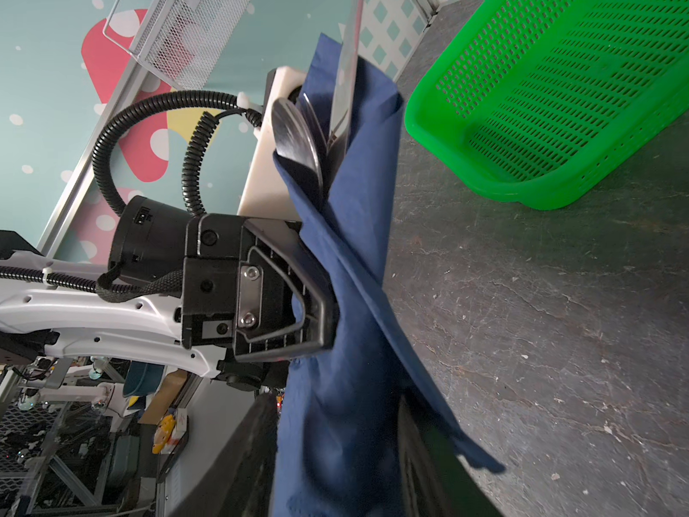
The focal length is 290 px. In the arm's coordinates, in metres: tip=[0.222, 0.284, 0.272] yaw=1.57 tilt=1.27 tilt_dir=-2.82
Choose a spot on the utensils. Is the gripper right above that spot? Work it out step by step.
Utensils: pixel (306, 134)
Going straight down, the gripper lands at: (554, 457)
Gap right in the picture: about 0.023 m (measured parallel to the ground, though from here the point appears left of the landing spot)
Gap up in the picture: about 0.082 m
Picture right, in the arm's axes = (cos(yaw), sin(yaw)) = (cos(1.57), sin(1.57)) = (0.001, 1.000)
Picture up, in the arm's axes = (-sin(yaw), cos(yaw)) = (-1.000, 0.001)
Move = gap right * picture right + gap up * picture up = 0.023 * (0.001, 1.000) + 0.082 * (-1.000, 0.001) = (-0.082, 0.023) m
Goal = tip + move = (0.222, 0.284) + (-0.082, 0.023) = (0.140, 0.307) m
Length of the move = sqrt((-0.082)^2 + 0.023^2) = 0.085 m
Lined up (within 0.02 m)? 0.085 >= 0.02, so no
